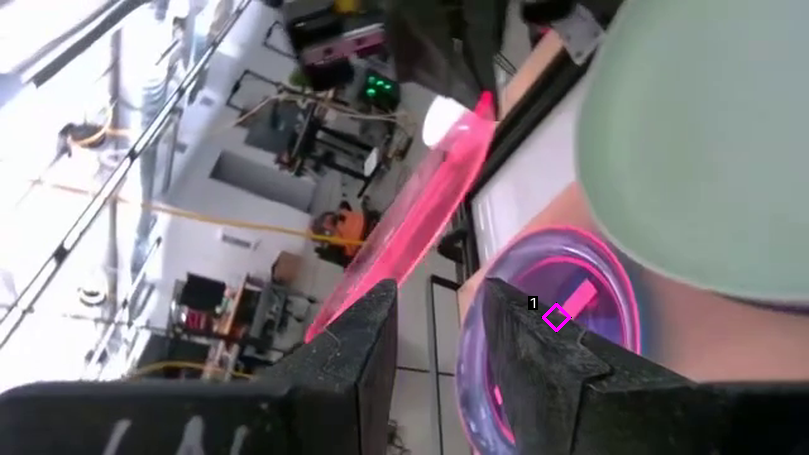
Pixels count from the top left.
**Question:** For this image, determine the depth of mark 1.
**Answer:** The camera is separated from mark 1 by 8.0 cm.

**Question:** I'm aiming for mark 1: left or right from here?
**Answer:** Compared with the jaws, mark 1 is off to the right.

